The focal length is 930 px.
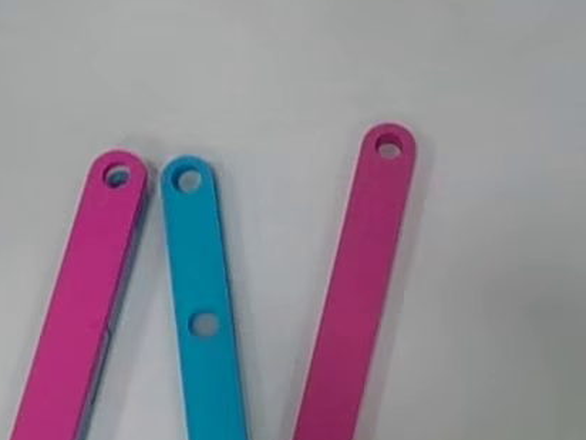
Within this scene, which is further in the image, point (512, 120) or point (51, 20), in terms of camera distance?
point (51, 20)

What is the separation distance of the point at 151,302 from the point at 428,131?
0.109 meters

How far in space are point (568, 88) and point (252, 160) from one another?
108mm

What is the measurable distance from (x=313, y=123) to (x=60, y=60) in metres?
0.096

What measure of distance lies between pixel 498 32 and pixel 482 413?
0.133 m

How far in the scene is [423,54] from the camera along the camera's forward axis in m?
0.330

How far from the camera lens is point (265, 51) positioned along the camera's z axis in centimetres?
33.5

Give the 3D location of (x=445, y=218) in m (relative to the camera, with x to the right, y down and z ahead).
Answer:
(0.049, 0.000, 0.306)

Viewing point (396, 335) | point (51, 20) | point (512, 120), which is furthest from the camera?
point (51, 20)

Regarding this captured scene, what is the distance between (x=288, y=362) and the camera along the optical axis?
291mm

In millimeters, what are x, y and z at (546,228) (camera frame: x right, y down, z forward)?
(80, 3, 303)

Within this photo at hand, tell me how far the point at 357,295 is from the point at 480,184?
5.7cm

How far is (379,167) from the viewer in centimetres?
30.7

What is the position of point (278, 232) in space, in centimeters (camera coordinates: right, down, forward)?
(-0.5, 0.5, 30.8)

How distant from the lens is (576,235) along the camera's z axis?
0.301m

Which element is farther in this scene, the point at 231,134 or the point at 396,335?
the point at 231,134

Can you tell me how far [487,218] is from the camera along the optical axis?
0.305m

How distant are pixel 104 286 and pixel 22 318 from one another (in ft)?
0.109

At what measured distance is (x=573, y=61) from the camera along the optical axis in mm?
326

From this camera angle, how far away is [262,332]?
0.968ft

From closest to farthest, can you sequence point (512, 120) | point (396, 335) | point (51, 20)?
point (396, 335) < point (512, 120) < point (51, 20)

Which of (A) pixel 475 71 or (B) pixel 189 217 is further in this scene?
(A) pixel 475 71

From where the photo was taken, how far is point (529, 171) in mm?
311
